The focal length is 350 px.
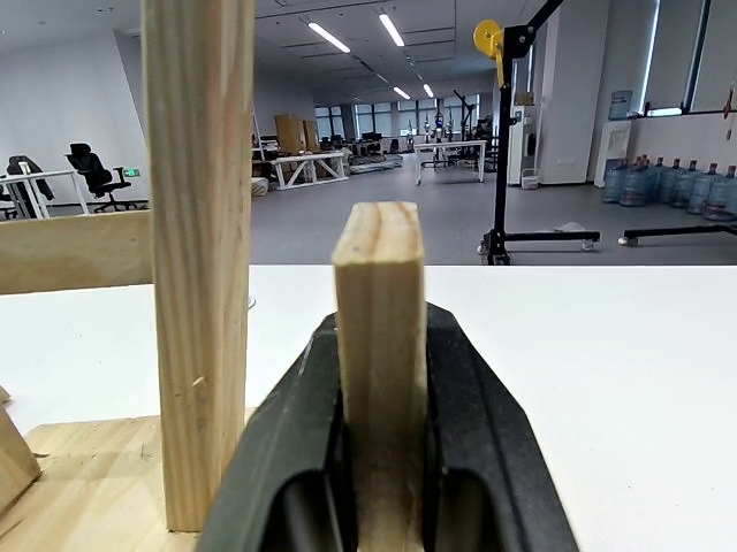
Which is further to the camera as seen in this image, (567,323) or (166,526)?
(567,323)

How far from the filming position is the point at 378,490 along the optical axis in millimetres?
66

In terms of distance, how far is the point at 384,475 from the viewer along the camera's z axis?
0.212 ft

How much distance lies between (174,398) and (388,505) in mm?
79

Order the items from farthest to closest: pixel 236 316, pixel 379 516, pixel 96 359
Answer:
1. pixel 96 359
2. pixel 236 316
3. pixel 379 516

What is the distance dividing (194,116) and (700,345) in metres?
0.34

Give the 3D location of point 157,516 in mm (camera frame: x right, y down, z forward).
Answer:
(-86, 85, 132)

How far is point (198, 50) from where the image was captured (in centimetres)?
8.4

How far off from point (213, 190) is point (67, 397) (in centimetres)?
25.7

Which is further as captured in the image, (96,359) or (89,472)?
(96,359)

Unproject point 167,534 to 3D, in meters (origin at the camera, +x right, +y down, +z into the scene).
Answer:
(-0.077, 0.087, 0.125)

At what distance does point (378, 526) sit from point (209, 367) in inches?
2.74

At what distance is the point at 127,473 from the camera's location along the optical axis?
0.15 metres

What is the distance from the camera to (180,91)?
8.6 cm

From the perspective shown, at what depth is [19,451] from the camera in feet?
0.48

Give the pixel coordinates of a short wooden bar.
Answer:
(380, 298)

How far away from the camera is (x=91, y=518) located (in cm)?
13.4

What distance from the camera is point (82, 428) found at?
18.1cm
